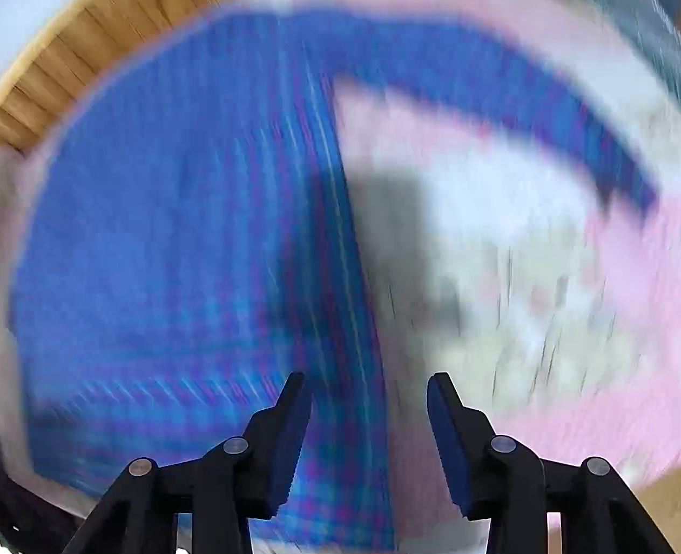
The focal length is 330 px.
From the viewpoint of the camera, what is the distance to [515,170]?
21.8 centimetres

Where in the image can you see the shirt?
(182, 254)

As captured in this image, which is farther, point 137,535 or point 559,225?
point 559,225

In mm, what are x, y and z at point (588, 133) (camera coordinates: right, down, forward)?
(209, -129, 208)

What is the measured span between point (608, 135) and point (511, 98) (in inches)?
3.80

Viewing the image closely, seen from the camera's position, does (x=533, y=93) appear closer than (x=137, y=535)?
No

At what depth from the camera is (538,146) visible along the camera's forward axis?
0.217m

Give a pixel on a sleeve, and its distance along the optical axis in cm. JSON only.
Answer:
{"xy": [560, 108], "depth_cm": 22.0}

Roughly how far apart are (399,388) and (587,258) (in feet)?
0.527

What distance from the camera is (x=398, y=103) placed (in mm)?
260

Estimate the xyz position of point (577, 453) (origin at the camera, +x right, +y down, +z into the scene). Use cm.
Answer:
(16.1, 12.1, 16.2)

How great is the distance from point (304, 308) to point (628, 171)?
286 millimetres

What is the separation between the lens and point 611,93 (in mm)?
212

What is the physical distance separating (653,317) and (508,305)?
0.121m

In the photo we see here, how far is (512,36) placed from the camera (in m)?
0.260

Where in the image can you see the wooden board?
[74, 48]

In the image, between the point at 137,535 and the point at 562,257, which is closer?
the point at 137,535

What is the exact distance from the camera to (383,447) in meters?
0.195

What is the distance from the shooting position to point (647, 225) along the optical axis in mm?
174

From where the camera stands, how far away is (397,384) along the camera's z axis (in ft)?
0.661

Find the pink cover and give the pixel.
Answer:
(668, 308)
